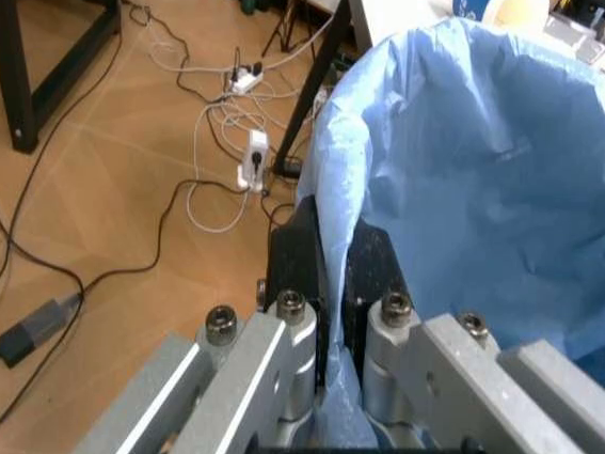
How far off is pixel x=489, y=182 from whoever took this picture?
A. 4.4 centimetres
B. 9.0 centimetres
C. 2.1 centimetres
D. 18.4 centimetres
D

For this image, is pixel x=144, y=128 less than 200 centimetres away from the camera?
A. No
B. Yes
B

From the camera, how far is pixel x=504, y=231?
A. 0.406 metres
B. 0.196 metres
B

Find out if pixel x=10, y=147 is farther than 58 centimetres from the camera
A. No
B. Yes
B

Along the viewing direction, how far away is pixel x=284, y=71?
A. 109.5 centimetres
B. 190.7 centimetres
B

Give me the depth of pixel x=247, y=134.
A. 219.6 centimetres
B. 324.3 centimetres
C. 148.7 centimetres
C

